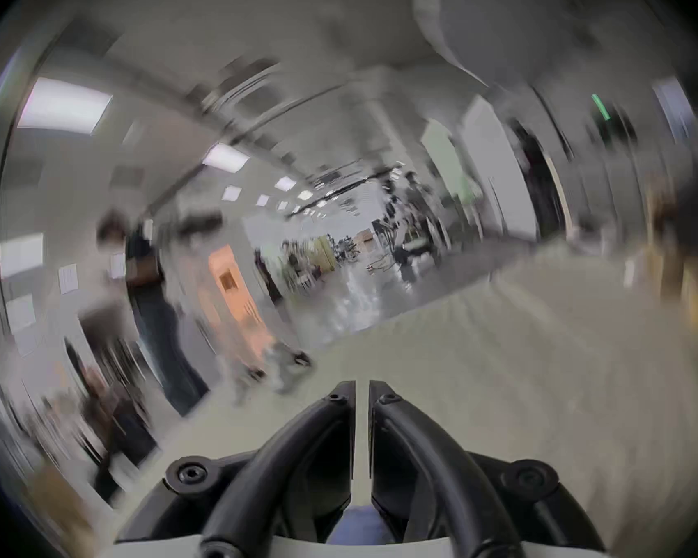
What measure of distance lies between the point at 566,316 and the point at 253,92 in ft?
12.229

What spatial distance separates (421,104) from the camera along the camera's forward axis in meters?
4.733

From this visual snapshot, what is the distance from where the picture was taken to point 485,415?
37.2 centimetres

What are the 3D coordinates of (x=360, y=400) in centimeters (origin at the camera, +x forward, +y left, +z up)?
(59.4, -2.9, -33.8)

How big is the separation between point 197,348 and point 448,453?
2819 millimetres

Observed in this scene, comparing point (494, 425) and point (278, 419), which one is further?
point (278, 419)

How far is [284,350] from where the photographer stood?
873 mm

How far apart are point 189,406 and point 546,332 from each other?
5.606 feet

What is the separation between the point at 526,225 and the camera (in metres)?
2.321

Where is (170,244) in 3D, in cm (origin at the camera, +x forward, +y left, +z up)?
(601.5, 570.6, 110.8)

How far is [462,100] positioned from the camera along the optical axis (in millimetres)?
4339

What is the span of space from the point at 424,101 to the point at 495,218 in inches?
154.91

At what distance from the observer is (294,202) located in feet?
22.465

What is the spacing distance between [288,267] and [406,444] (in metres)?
6.781

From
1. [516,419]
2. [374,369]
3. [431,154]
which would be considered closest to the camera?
[516,419]

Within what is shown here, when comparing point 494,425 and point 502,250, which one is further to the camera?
point 502,250

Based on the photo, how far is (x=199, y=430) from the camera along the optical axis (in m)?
0.638

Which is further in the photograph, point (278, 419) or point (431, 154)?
point (431, 154)

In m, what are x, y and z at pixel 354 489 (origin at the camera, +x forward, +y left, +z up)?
(0.317, -0.004, -0.392)

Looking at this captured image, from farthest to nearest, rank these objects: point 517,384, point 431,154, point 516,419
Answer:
point 431,154
point 517,384
point 516,419

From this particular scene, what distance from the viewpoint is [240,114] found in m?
2.657

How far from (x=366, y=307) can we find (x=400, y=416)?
10.071 ft

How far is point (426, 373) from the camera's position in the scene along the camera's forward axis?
59.5 centimetres
